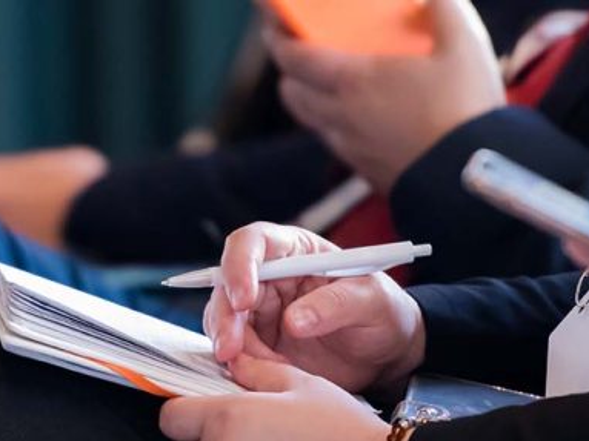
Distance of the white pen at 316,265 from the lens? Around 1.41 m.
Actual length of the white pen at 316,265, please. Around 0.15 m.
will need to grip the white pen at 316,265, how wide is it Around 0.01 m.
